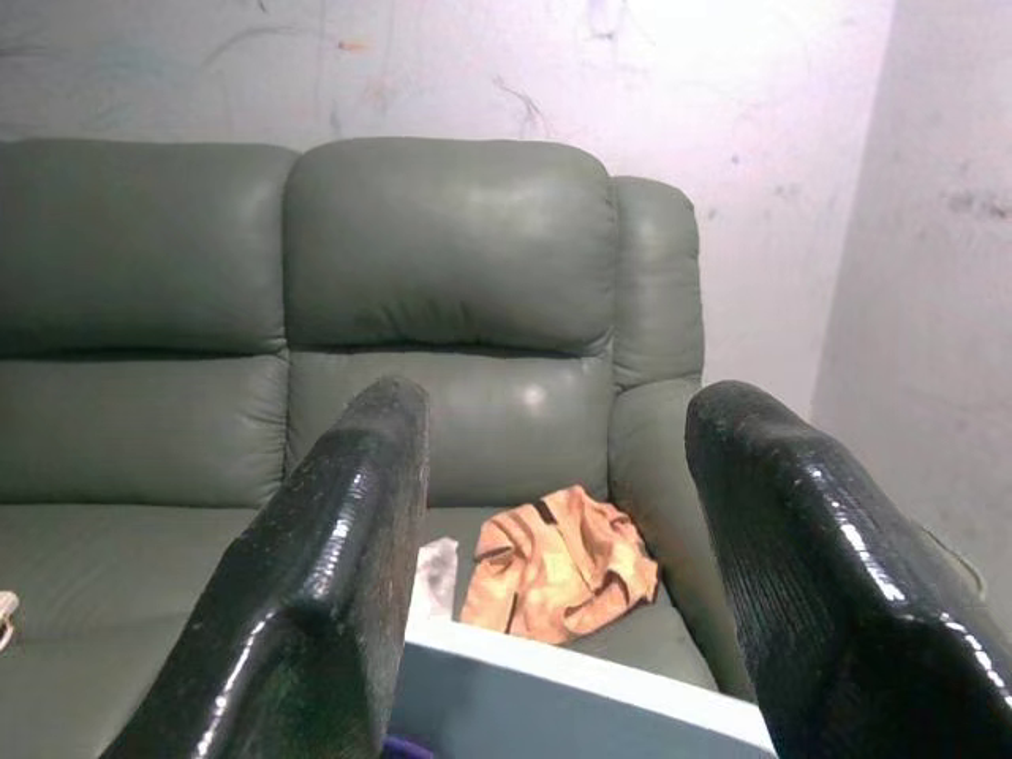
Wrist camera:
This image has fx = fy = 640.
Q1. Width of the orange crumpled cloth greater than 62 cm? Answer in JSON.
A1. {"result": false}

